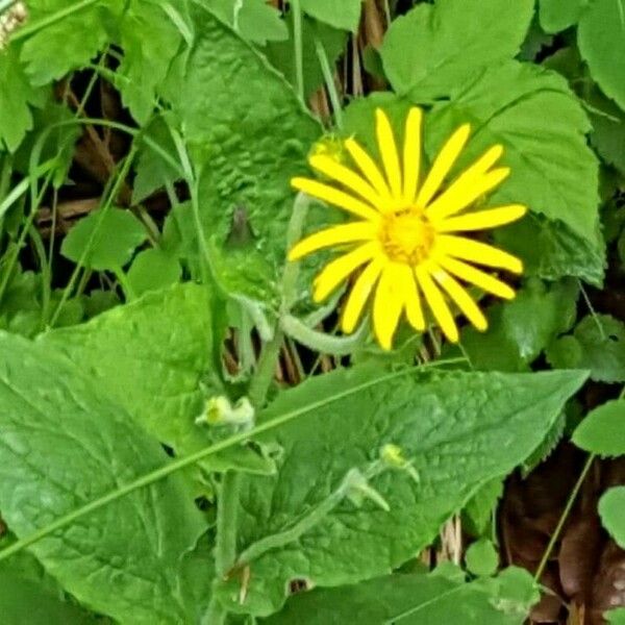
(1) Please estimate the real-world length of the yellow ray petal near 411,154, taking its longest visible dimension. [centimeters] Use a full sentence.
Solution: Lengthwise, the yellow ray petal near 411,154 comes in at around 2 centimeters.
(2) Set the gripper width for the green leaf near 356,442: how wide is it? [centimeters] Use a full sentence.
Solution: The width across the green leaf near 356,442 works out to 5 centimeters.
